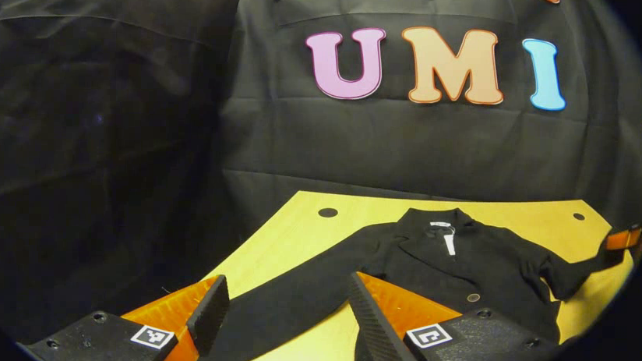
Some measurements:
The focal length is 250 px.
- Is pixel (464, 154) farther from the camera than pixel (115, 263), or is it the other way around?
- Probably pixel (464, 154).
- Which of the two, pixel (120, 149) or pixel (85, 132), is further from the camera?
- Pixel (120, 149) sits farther back.
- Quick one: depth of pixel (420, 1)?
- Close to 22.9 in.
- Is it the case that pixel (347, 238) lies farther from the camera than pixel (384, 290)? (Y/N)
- Y
